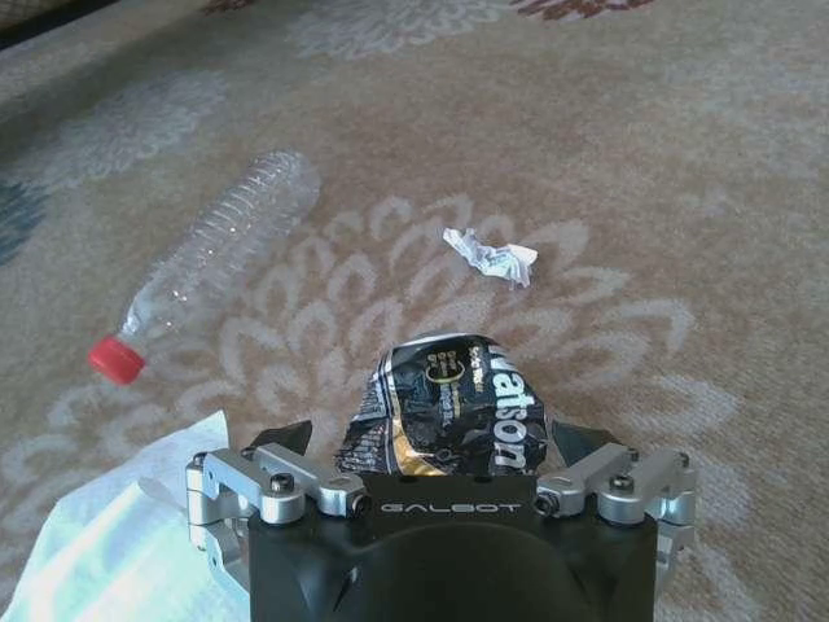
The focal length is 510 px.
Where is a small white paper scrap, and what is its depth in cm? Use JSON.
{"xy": [491, 254], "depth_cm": 34.8}
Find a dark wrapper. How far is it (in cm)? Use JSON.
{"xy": [447, 420], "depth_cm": 24.0}
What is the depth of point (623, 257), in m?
0.333
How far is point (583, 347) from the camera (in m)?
0.294
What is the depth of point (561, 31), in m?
0.586
